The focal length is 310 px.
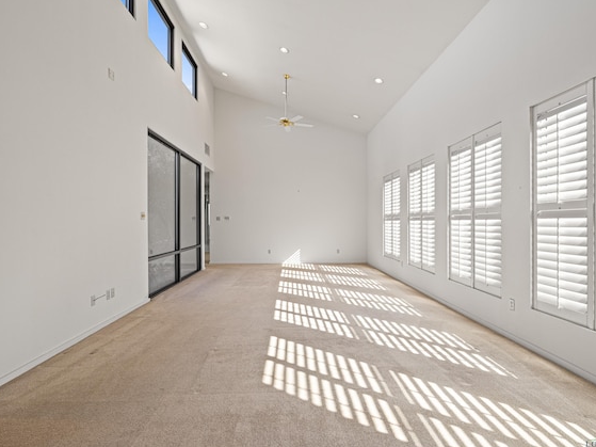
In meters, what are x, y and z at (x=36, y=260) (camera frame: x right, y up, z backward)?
(-2.20, -0.31, -2.59)

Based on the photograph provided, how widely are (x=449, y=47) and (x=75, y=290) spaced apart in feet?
18.2

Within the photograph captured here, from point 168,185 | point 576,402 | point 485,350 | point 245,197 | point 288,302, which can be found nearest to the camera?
point 576,402

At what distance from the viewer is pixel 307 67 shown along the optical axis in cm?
618

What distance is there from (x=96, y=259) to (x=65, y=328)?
0.77m

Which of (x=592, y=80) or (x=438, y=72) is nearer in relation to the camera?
(x=592, y=80)

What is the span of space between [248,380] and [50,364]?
1750 millimetres

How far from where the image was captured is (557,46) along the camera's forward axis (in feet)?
8.53

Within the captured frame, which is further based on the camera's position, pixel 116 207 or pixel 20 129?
pixel 116 207

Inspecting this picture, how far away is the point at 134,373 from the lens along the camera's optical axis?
8.00ft

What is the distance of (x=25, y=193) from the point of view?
247 cm

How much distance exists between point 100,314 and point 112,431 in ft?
7.11

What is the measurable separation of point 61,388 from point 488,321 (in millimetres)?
4043

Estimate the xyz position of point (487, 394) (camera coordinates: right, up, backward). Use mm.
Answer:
(1299, -1169, -2160)

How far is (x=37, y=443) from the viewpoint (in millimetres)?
1657

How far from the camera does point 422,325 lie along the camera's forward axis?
3.60 metres

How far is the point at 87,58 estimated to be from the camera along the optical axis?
129 inches

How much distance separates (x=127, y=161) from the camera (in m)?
4.09

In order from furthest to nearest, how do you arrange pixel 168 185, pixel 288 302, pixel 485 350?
pixel 168 185 → pixel 288 302 → pixel 485 350

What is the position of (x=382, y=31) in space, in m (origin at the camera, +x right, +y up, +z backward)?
(1.20, 2.73, -4.47)

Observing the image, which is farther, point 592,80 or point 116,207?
point 116,207

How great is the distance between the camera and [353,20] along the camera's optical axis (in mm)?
4408

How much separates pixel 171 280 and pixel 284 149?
4.98m
